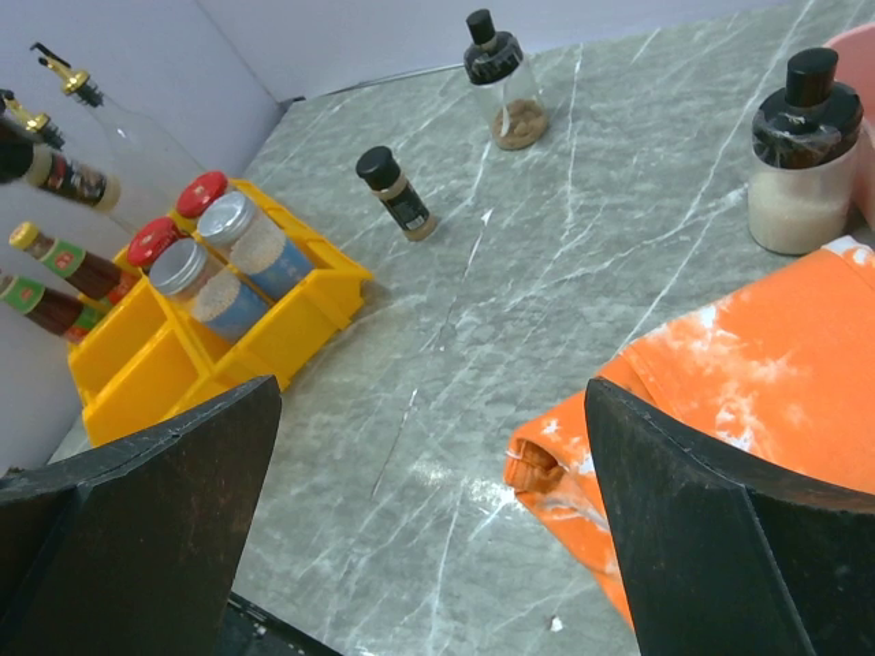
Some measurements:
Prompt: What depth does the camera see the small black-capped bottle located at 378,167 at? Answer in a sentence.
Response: Its depth is about 0.521 metres.

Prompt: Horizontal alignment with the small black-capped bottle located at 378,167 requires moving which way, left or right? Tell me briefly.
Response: Left.

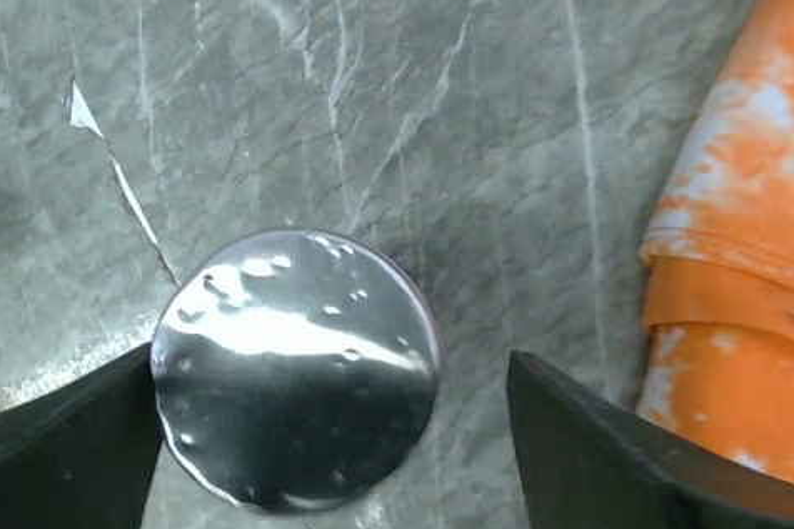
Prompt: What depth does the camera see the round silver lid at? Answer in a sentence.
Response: Its depth is about 0.124 metres.

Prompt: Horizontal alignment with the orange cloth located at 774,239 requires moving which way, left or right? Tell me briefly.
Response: Right.

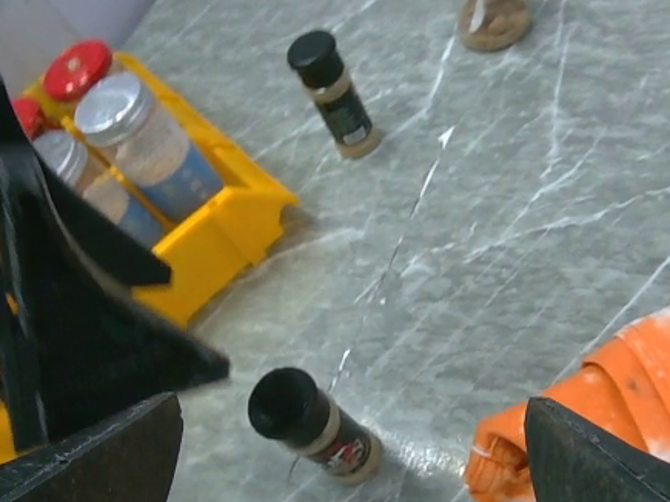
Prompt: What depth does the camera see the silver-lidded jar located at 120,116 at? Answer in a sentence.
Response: Its depth is about 0.417 metres.

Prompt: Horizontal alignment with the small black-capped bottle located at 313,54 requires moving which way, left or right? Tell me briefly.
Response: Left.

